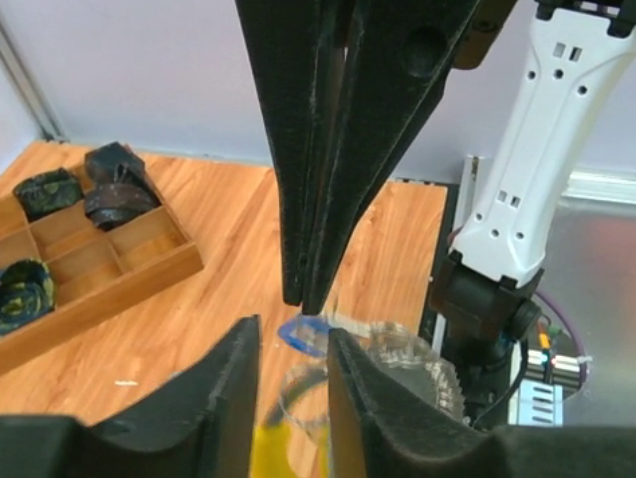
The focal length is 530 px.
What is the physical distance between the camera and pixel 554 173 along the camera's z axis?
0.379 metres

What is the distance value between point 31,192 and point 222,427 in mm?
717

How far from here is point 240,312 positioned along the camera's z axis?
61.2 cm

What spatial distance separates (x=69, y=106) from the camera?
89.7 centimetres

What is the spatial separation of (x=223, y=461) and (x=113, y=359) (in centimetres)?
55.8

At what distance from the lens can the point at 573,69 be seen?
0.345m

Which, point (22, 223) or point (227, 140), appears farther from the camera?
point (227, 140)

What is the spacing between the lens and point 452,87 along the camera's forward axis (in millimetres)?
701

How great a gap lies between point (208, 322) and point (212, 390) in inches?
20.91

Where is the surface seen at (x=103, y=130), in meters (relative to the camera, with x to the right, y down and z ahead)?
(-0.378, -0.191, 0.917)

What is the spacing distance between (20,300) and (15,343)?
0.191 ft

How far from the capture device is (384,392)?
0.093m

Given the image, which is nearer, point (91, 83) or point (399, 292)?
point (399, 292)

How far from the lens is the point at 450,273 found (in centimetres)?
45.0

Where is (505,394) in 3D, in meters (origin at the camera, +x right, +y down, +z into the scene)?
(0.182, 0.151, 0.509)

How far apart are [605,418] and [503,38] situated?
0.434 meters

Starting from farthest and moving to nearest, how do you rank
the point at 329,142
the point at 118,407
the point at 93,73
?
the point at 93,73 → the point at 118,407 → the point at 329,142

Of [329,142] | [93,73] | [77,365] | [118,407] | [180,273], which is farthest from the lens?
[93,73]

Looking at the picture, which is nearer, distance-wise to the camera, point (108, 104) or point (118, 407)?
point (118, 407)

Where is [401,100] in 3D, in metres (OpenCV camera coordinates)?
(0.016, -0.027, 0.105)

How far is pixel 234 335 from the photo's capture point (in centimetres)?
12.7

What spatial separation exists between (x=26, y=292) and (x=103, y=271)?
3.82 inches

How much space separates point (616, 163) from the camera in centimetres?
70.6
